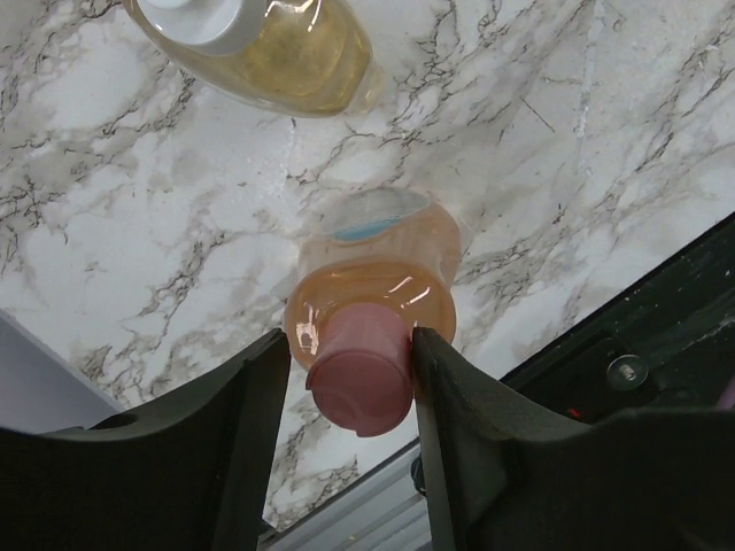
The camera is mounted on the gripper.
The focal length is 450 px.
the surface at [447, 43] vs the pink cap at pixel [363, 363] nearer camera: The pink cap at pixel [363, 363].
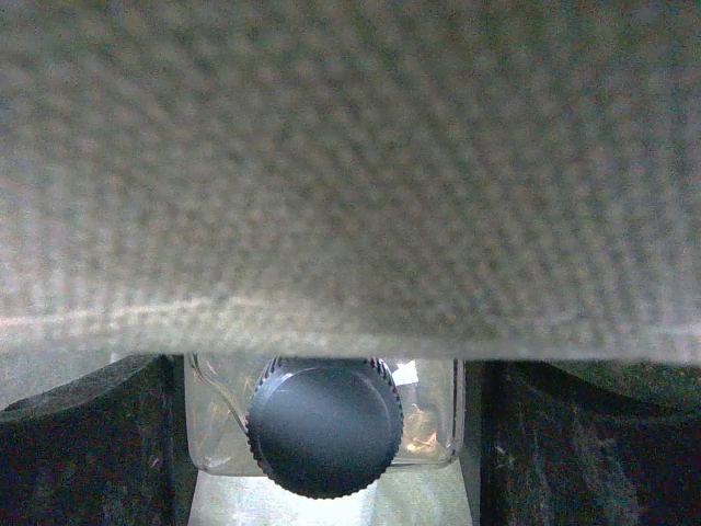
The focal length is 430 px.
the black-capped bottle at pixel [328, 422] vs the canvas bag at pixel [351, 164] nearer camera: The canvas bag.
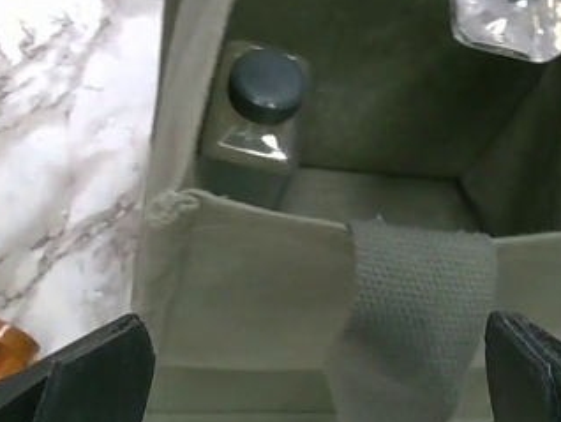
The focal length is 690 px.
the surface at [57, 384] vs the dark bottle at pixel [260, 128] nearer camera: The surface at [57, 384].
